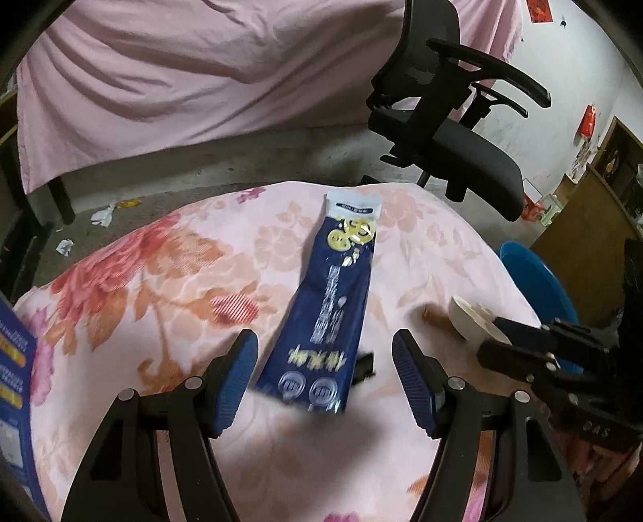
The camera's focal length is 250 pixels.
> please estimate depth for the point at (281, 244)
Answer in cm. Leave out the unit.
15.7
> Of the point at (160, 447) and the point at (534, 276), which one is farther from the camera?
point at (534, 276)
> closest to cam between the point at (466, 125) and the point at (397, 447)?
point at (397, 447)
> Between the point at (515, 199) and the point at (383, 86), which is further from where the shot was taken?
point at (383, 86)
